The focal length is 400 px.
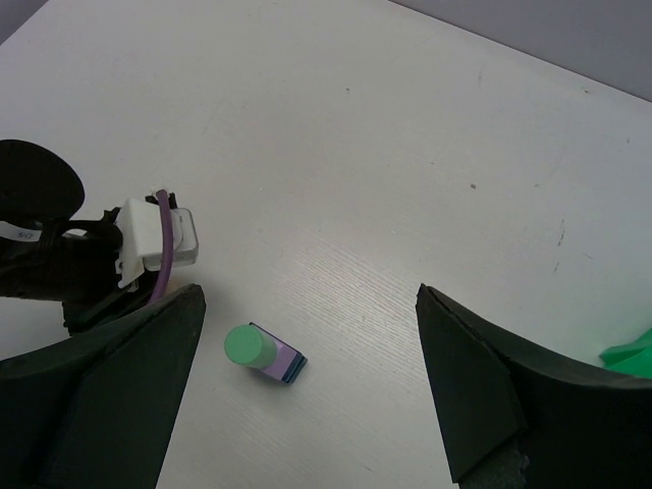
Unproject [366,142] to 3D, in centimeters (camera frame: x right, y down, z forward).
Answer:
(5.0, -13.6, 50.0)

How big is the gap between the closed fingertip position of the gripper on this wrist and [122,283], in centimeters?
22.4

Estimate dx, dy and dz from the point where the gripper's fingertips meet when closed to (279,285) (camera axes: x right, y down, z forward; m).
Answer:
(-0.045, 0.023, 0.295)

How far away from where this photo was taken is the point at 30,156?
24.5 centimetres

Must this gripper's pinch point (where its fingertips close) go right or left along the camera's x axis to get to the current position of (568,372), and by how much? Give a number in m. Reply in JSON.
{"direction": "right", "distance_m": 0.050}

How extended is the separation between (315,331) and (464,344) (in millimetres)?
335

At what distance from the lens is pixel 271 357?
1.084 feet

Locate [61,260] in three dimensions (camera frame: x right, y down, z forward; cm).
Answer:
(-19.7, 0.7, 29.4)

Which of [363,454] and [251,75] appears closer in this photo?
[363,454]

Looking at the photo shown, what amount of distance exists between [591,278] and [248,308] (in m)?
0.373

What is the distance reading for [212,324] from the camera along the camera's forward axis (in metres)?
0.435

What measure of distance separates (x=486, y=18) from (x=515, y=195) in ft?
0.813

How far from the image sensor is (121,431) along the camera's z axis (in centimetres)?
9.2

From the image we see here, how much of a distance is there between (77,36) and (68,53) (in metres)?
0.034

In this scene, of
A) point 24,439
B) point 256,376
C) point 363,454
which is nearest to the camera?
point 24,439

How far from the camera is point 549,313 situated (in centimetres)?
41.6

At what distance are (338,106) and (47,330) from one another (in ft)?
1.439

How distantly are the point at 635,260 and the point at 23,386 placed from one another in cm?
53.1

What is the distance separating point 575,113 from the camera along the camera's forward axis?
494 millimetres

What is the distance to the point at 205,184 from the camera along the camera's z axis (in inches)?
19.42

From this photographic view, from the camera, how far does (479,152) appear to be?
1.589ft

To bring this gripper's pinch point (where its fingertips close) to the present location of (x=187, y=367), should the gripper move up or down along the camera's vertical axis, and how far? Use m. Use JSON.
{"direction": "down", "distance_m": 0.023}

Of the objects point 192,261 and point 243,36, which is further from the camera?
point 243,36

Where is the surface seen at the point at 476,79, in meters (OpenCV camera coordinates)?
(0.197, -0.224, 0.520)

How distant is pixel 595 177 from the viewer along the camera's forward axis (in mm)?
464

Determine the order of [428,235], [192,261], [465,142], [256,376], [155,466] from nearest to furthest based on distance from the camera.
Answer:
[155,466] < [192,261] < [256,376] < [428,235] < [465,142]
